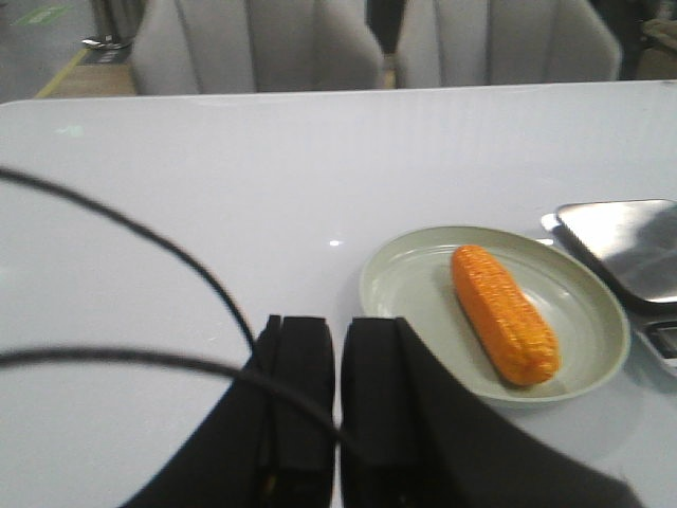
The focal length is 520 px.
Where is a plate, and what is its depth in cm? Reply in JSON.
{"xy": [405, 280], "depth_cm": 44.5}
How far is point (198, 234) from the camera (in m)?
0.53
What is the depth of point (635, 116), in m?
0.80
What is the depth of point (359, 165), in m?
0.66
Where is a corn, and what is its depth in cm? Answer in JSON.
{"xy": [518, 341], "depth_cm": 34.5}
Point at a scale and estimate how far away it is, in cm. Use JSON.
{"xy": [624, 240], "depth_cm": 45.5}
